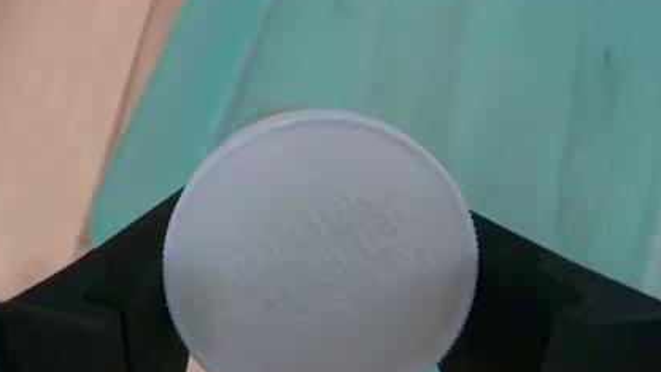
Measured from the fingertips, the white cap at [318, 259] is 40 mm away.
